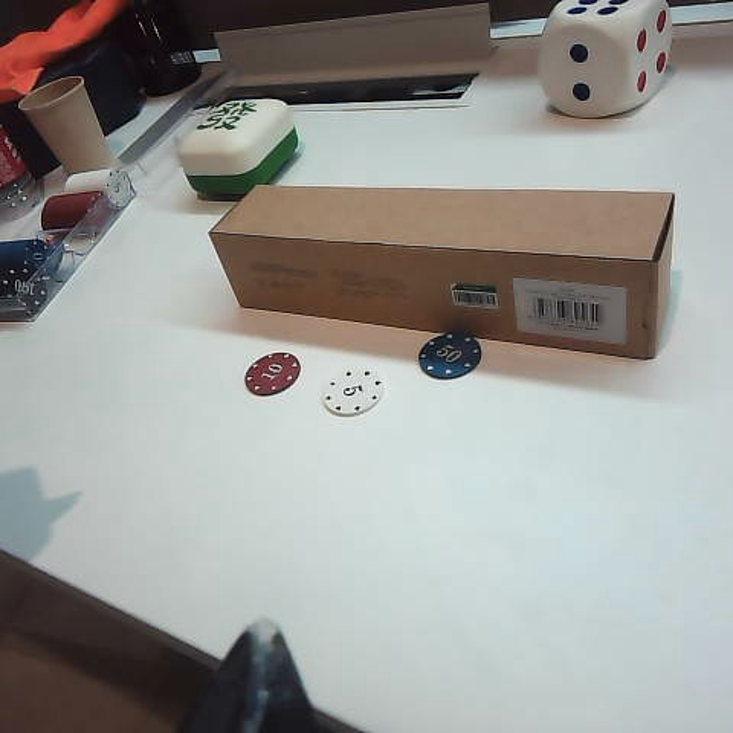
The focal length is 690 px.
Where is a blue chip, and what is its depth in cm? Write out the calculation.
Position in the image: (451, 355)
Opposite edges: (419, 355), (480, 355)
Apparent size = 480 - 419 = 61 px
True size ~ 3.7 cm
Depth = focal length * true size / apparent size = 690 * 3.7 / 61 = 41.9 cm
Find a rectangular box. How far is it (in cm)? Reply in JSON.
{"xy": [547, 268], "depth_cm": 37.6}
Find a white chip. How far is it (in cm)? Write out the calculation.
Position in the image: (353, 393)
Opposite edges: (324, 391), (382, 391)
Apparent size = 382 - 324 = 58 px
True size ~ 3.7 cm
Depth = focal length * true size / apparent size = 690 * 3.7 / 58 = 44.0 cm
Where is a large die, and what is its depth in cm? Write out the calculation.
Position in the image: (603, 52)
Opposite edges: (539, 58), (668, 58)
Apparent size = 668 - 539 = 129 px
True size ~ 10.3 cm
Depth = focal length * true size / apparent size = 690 * 10.3 / 129 = 55.1 cm
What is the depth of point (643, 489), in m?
0.331
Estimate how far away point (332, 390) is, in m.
0.435
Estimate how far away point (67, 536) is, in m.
0.409
